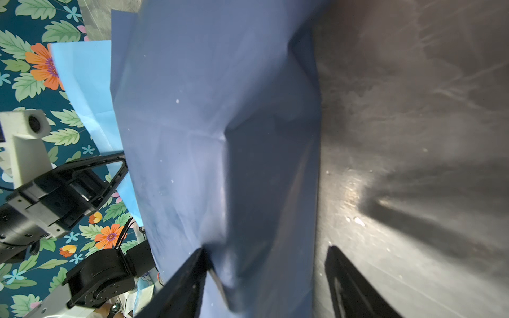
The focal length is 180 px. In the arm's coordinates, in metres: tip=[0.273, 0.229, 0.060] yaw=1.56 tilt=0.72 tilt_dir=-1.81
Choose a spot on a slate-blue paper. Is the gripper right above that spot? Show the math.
Slate-blue paper: at (216, 91)
Where the gripper would land: (264, 254)
Offset right in the image ≈ -0.003 m
Offset up in the image ≈ 0.078 m
Image right, in the arm's axes = (cos(yaw), sin(yaw)) = (cos(1.56), sin(1.56)) = (0.011, 1.000)
Image up, in the arm's axes = (-sin(yaw), cos(yaw)) = (-1.000, 0.011)
Move = offset right × image right + offset up × image up = -0.003 × (0.011, 1.000) + 0.078 × (-1.000, 0.011) = (-0.078, -0.002) m
New position = tip + move = (0.273, 0.229) + (-0.078, -0.002) = (0.195, 0.227) m
Length of the move = √((-0.078)² + (-0.002)²) = 0.078 m
Lined up (within 0.02 m)? 0.078 ≥ 0.02, so no
